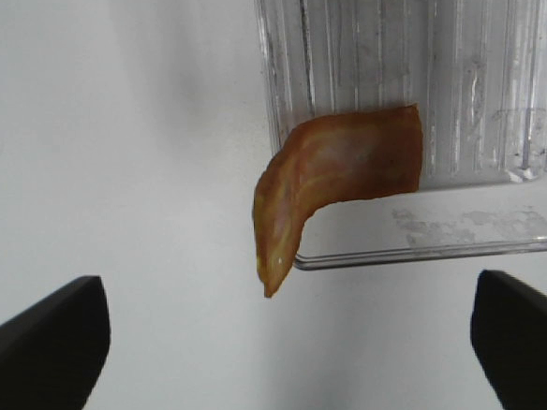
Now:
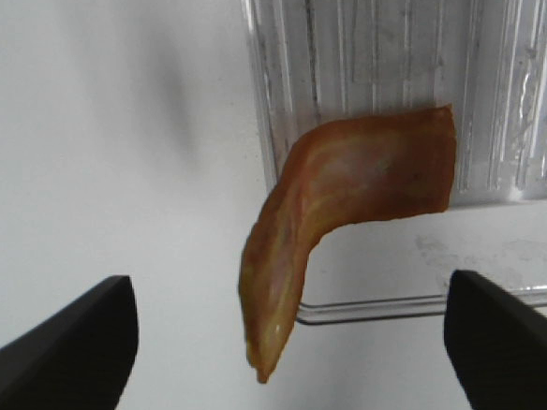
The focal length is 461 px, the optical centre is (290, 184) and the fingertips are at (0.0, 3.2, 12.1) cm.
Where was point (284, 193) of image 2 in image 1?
[285, 157]
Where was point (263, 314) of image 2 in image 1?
[270, 240]
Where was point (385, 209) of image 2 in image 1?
[367, 189]
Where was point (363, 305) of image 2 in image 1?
[348, 256]
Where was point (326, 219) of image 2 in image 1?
[319, 196]
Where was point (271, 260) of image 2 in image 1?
[276, 202]
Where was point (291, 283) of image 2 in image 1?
[290, 232]
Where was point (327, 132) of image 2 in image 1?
[319, 124]
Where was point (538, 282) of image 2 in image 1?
[487, 238]
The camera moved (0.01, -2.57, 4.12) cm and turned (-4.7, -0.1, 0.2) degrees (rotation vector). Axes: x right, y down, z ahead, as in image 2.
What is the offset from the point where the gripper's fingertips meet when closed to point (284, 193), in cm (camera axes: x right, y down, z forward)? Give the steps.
In image 1: (285, 157)
Lens distortion: small
Corrected for the turn = (285, 157) rotated by (4.7, 0.1, -0.2) degrees = (286, 119)
Shift in y = 119 − 193 = -74 px
Pixels from centre = 119 − 184 = -65 px
Depth = (focal length × move down − pixels from centre × move ahead) / shift = (461 × (-2.57) − (-65) × 4.12) / (-74) = (-1184.77 − (-267.8)) / (-74) = -916.97 / (-74) = 12.4 cm
Right of the camera = (x − centre x) × depth / focal length = (284 − 290) × 12.4 / 461 = -0.2 cm
Down from the camera = (y − centre y) × depth / focal length = (193 − 184) × 12.4 / 461 = 0.2 cm
From the fingertips = (right, down, depth) − fingertips = (-0.2, 0.2, 12.4) − (0.0, 3.2, 12.1) = (-0.2, -3.0, 0.3) cm
Between the fingers? no
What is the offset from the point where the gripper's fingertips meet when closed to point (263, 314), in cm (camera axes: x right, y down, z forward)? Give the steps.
In image 1: (270, 240)
Lens distortion: small
Corrected for the turn = (270, 240) rotated by (4.7, 0.1, -0.2) degrees = (271, 202)
Shift in y = 202 − 314 = -112 px
Pixels from centre = 202 − 184 = 18 px
Depth = (focal length × move down − pixels from centre × move ahead) / shift = (461 × (-2.57) − 18 × 4.12) / (-112) = (-1184.77 − 74.16) / (-112) = -1258.93 / (-112) = 11.2 cm
Right of the camera = (x − centre x) × depth / focal length = (263 − 290) × 11.2 / 461 = -0.7 cm
Down from the camera = (y − centre y) × depth / focal length = (314 − 184) × 11.2 / 461 = 3.2 cm
From the fingertips = (right, down, depth) − fingertips = (-0.7, 3.2, 11.2) − (0.0, 3.2, 12.1) = (-0.7, 0.0, -0.9) cm
Between the fingers? yes
